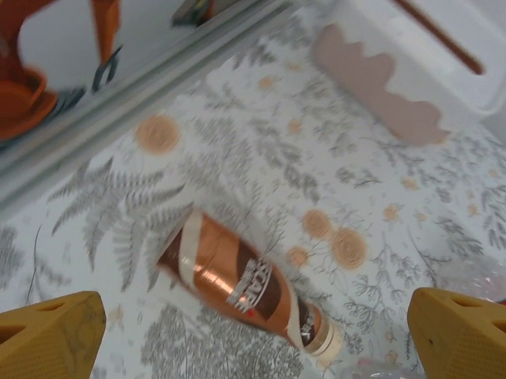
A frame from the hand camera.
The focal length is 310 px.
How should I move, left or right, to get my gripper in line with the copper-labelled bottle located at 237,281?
Left

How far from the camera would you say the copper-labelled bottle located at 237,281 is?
8.5 in

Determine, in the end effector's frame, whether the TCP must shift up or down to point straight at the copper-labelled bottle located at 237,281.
Down

